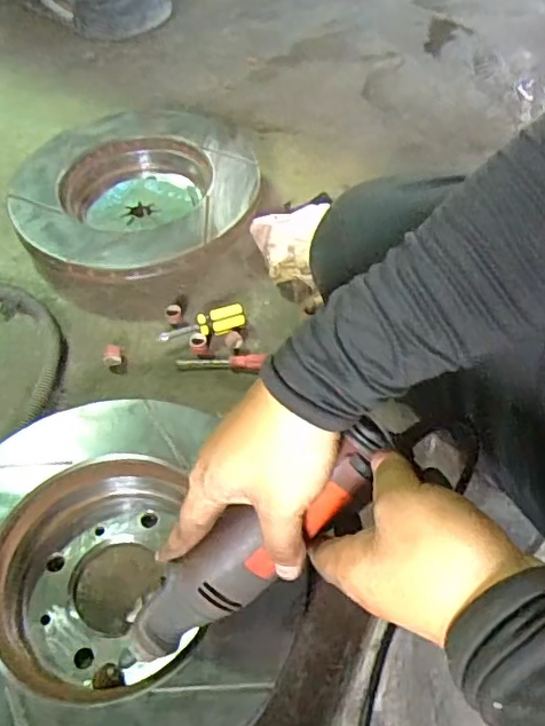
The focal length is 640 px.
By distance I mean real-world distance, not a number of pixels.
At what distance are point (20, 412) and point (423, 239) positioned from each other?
0.39 metres

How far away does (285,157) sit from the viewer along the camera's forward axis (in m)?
0.76

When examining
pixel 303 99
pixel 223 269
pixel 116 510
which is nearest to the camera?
pixel 116 510

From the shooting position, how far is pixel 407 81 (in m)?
0.85

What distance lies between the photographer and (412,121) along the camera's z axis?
31.92 inches

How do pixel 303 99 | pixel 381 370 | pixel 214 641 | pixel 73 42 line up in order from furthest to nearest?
1. pixel 73 42
2. pixel 303 99
3. pixel 214 641
4. pixel 381 370

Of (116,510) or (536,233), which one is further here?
(116,510)

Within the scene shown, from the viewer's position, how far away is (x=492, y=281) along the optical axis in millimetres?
291

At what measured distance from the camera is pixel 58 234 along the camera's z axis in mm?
618

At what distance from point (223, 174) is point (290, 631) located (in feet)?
1.46

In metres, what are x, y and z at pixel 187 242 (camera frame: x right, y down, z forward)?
(-0.081, -0.115, 0.605)

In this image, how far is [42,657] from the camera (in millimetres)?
418

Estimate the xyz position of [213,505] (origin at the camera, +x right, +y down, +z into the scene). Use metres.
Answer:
(-0.031, 0.076, 0.342)

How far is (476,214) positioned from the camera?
0.28 metres

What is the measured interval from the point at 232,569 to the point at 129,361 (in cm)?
26.5

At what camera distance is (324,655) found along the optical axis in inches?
16.87

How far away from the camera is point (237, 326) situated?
58.5 centimetres

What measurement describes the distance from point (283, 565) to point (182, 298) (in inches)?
13.22

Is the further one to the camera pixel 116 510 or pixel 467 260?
pixel 116 510

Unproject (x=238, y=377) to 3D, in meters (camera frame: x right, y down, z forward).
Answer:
(-0.030, 0.012, 0.560)

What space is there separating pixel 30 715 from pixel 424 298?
31.7cm

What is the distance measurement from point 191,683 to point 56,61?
0.85m

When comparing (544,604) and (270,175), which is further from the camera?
(270,175)
